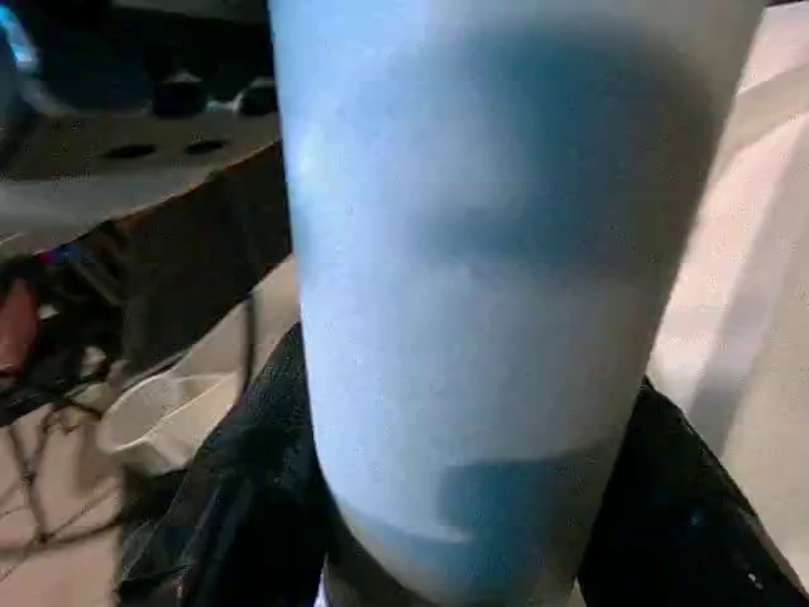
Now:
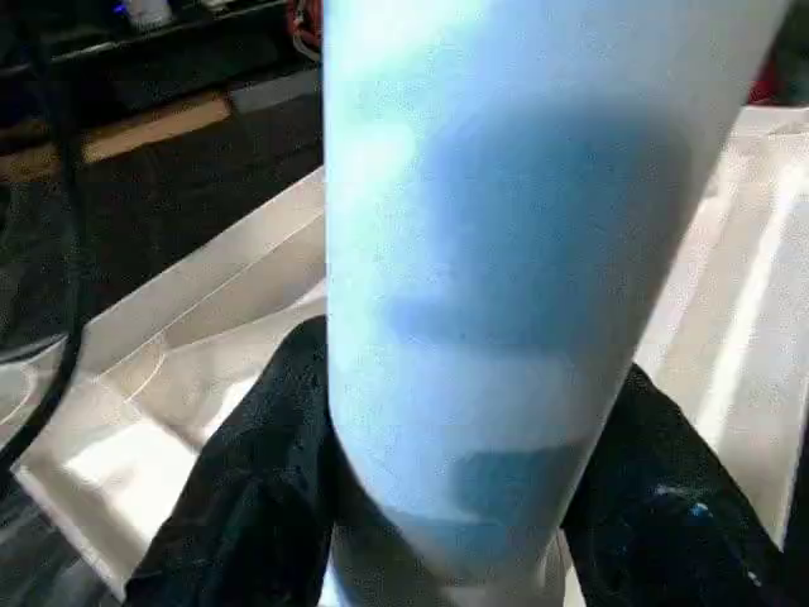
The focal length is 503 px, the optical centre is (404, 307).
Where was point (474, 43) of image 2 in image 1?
out of view
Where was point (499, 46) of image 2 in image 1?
out of view
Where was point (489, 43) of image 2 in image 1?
out of view
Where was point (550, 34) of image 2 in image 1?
out of view
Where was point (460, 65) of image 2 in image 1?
out of view
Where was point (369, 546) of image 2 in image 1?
on the gripper
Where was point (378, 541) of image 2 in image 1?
on the gripper
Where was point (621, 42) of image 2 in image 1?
out of view
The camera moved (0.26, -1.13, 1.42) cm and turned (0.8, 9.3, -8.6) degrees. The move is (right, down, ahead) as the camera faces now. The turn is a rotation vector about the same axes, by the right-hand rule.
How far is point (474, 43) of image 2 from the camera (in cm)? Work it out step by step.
Same point in image 1: out of view, so can't triangulate
Depth: about 4.3 cm
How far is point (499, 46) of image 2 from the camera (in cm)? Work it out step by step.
Same point in image 1: out of view, so can't triangulate
Depth: about 4.3 cm
